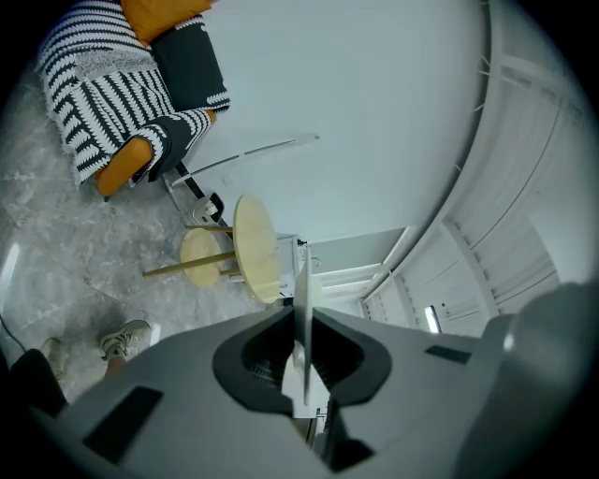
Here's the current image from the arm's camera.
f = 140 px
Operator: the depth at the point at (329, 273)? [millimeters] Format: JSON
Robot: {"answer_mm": 3034}
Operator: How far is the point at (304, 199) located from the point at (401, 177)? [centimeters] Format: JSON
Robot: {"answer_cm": 95.1}
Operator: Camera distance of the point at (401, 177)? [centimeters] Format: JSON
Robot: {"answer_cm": 108.4}
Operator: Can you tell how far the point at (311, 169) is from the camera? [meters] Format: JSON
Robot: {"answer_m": 1.020}
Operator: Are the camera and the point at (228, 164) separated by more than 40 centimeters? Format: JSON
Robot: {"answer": true}
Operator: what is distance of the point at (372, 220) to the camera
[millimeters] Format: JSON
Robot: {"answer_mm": 1528}
